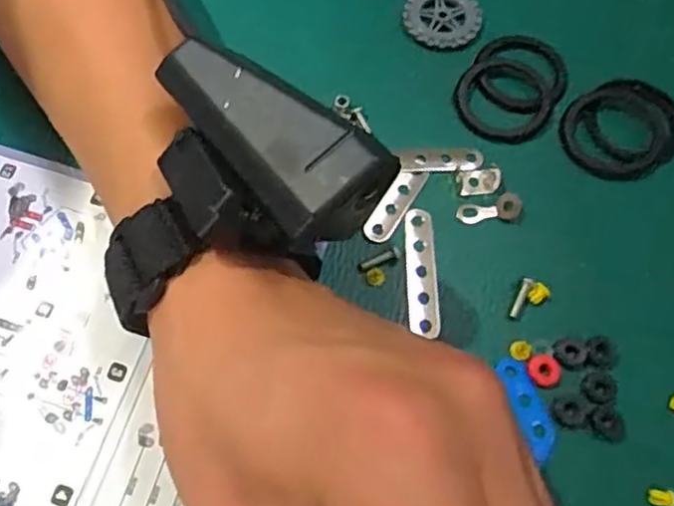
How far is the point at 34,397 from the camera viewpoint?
222 mm

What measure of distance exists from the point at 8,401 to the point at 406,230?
153 millimetres

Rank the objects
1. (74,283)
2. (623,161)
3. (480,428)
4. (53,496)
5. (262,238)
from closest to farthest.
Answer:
(480,428) < (262,238) < (53,496) < (74,283) < (623,161)

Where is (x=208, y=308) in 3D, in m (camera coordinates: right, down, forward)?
(-0.035, 0.014, 0.178)

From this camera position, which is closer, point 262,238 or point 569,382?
point 262,238

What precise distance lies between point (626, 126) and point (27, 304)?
0.807 ft

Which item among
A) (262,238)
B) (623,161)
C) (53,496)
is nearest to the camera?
(262,238)

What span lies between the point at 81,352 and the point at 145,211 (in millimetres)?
70

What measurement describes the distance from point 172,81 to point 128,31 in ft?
0.17

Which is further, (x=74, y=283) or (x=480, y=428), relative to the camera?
(x=74, y=283)

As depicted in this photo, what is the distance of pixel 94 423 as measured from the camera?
0.22m

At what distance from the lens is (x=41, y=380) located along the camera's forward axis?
22.4cm

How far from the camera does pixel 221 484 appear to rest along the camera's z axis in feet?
0.52

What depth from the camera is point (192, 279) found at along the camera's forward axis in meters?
0.18

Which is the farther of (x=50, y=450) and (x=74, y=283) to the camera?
(x=74, y=283)

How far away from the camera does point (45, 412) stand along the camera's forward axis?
0.22 meters

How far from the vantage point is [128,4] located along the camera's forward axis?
21.9 centimetres

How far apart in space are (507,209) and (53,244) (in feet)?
0.57

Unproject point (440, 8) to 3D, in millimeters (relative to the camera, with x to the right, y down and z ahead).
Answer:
(46, -110, 290)

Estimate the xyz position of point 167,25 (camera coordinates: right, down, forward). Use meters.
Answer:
(-0.060, -0.080, 0.220)

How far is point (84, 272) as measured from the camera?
242mm

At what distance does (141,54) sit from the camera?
0.21 meters

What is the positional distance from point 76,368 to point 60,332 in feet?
0.05
